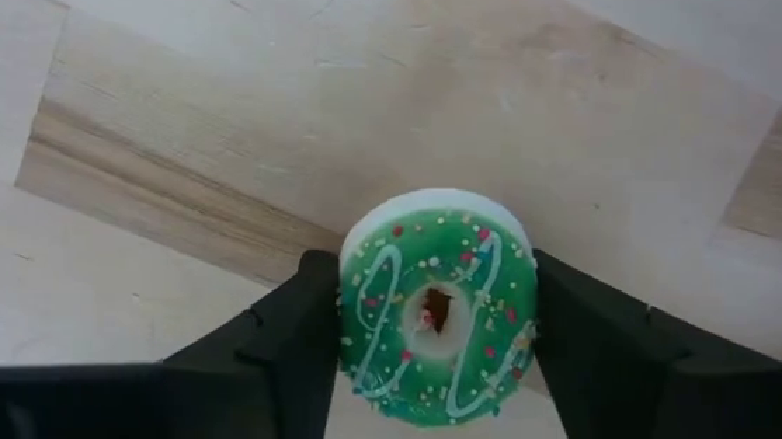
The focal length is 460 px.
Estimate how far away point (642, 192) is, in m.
0.10
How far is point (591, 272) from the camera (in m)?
0.10
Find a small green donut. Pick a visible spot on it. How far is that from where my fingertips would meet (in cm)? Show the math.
Where the fingertips would meet: at (433, 269), depth ≈ 10.9 cm
Small green donut: at (438, 277), depth ≈ 8.7 cm
Forward = object depth - fingertip depth = 8.7 - 10.9 = -2.2 cm
Right of the fingertips ≈ -0.1 cm
Down from the fingertips ≈ -0.2 cm
Total distance = √(forward² + right² + down²) = √((-2.2)² + (-0.1)² + (-0.2)²) = 2.2 cm
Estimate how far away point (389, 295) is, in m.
0.09
